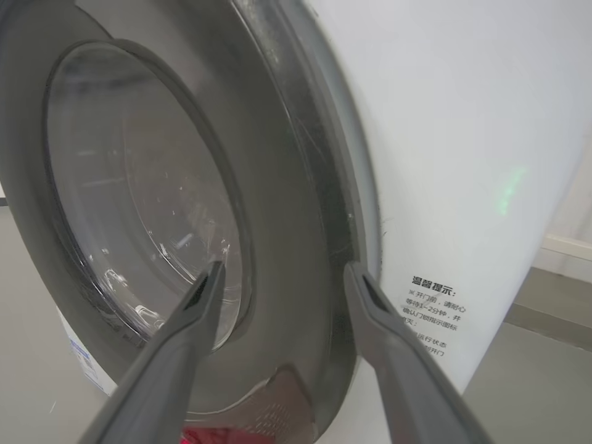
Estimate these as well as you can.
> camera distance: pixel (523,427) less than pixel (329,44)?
No
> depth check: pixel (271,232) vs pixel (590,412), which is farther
Pixel (590,412)
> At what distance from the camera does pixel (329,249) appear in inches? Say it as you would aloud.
Six inches
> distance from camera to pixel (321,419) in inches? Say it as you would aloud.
Eight inches
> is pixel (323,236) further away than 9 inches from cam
No
